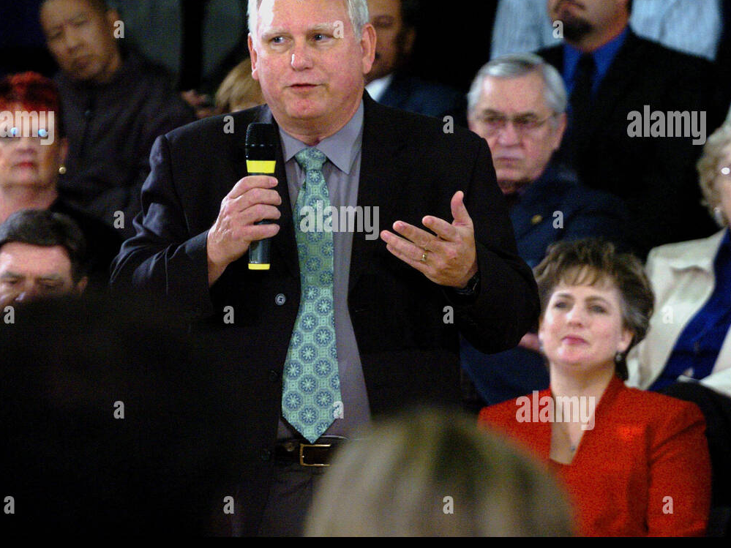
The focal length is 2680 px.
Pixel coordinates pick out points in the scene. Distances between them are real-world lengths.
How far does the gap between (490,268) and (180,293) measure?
487 mm

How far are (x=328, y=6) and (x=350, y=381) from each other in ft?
2.05

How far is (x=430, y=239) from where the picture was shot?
4.11m

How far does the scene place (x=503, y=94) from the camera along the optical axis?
7258 mm

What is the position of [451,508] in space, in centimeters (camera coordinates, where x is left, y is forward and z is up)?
(-7, 206, -18)

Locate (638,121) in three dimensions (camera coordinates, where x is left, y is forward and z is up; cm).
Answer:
(-77, 758, 43)

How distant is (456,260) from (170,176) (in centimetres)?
63

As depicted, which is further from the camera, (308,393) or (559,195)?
(559,195)

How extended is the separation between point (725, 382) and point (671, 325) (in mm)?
428

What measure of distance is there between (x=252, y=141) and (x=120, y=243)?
2.72 m

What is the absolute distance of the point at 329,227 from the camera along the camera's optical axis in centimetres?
444

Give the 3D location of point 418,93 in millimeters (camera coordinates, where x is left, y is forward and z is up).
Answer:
(-157, 7881, 532)

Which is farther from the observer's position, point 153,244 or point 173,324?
point 153,244

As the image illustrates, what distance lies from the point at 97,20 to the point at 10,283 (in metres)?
2.17

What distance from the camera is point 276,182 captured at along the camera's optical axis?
4080 millimetres

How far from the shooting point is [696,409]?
596 cm

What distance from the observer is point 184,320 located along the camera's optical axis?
2.31 m

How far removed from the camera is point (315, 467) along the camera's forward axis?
170 inches

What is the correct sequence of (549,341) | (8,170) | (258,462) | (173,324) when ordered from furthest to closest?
1. (8,170)
2. (549,341)
3. (258,462)
4. (173,324)

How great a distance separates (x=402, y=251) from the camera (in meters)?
4.11

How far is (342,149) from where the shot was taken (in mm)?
4541

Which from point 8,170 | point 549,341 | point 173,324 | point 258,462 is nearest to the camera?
point 173,324

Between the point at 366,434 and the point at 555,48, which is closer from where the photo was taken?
the point at 366,434
